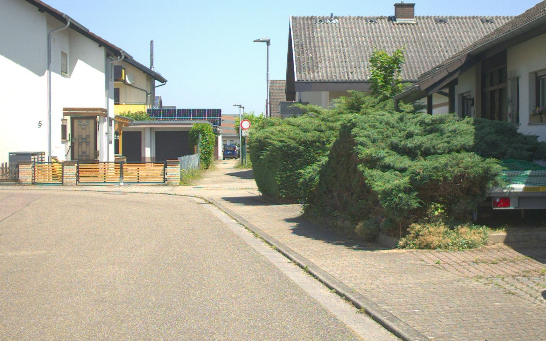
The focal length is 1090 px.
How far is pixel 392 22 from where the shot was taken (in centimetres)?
4876

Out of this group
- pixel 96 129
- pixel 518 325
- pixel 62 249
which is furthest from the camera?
pixel 96 129

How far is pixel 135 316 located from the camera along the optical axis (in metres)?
9.64

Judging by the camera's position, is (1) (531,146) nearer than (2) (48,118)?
Yes

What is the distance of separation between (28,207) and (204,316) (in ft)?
55.9

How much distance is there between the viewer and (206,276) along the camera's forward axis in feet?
41.5

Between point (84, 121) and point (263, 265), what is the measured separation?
114 feet

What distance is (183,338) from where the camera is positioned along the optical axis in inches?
339

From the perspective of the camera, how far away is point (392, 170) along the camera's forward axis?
54.3 feet

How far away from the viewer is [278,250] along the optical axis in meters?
16.1

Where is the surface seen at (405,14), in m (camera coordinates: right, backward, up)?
(5.96, -48.91, 6.95)

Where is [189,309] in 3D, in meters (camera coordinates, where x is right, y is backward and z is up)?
(-0.77, -10.10, -1.28)

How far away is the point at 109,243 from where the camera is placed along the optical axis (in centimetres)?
1664

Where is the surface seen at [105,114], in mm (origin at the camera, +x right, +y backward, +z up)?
(-7334, -47673, 2408)

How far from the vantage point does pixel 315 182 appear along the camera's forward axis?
70.3ft

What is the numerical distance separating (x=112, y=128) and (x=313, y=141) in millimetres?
22169

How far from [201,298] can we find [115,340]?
2414mm

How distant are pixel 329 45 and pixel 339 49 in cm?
65

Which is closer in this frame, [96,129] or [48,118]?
[48,118]

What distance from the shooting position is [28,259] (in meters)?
14.5

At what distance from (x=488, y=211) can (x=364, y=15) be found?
3436cm

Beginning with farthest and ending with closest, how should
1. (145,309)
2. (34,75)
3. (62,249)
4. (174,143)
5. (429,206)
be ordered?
(174,143) → (34,75) → (429,206) → (62,249) → (145,309)
